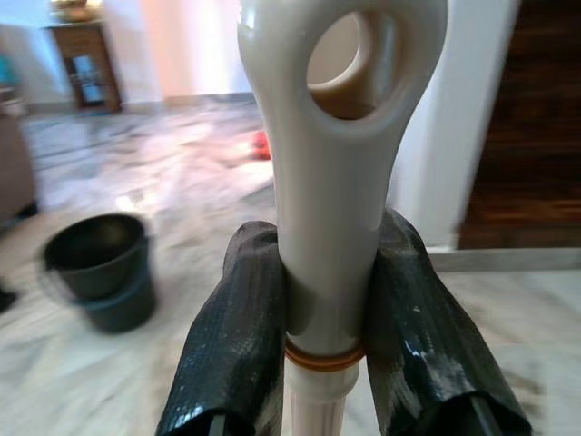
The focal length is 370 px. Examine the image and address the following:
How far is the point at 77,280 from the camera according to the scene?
90.0 centimetres

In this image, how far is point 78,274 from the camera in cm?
89.0

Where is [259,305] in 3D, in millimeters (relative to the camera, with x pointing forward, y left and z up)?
(62, 5, -15)

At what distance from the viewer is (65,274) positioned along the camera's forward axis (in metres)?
0.89

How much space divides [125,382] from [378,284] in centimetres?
103.8

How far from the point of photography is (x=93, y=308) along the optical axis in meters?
0.95

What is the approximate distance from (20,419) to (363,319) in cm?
111.2

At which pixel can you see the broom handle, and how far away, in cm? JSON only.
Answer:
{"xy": [330, 183], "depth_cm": 6.2}

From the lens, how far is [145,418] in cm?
85.3

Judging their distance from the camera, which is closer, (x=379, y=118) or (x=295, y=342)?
(x=379, y=118)

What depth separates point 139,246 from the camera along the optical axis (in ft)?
3.19

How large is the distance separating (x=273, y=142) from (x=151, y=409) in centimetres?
98.6

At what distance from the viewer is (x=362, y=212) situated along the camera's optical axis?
66 mm

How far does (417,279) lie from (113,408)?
3.360 feet

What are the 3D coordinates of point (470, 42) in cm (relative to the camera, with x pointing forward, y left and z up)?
(87.9, -42.9, 41.6)

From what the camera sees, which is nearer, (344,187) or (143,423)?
(344,187)

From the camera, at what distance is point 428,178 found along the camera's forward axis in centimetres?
104.0

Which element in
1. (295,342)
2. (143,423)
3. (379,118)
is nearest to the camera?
(379,118)
